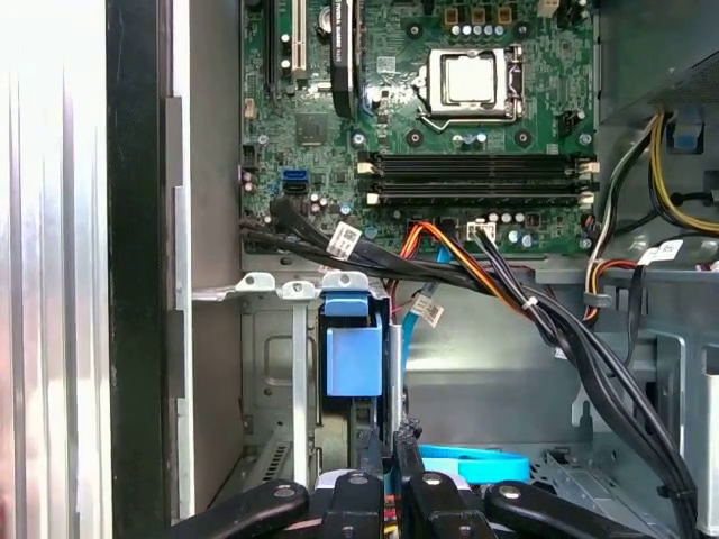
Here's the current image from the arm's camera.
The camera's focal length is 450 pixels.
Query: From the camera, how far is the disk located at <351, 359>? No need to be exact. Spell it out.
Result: seventeen centimetres
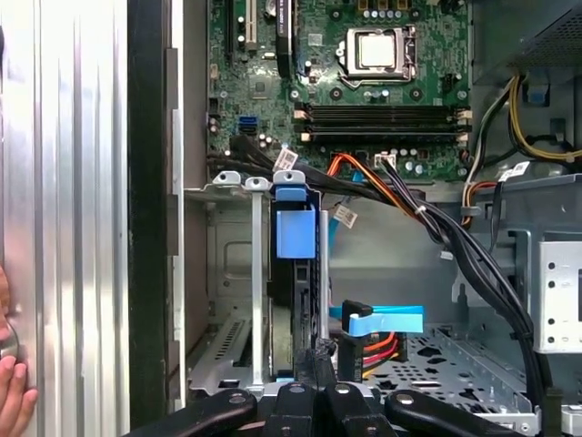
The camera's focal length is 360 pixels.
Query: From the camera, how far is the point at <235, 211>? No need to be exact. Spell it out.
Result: thirty-five centimetres
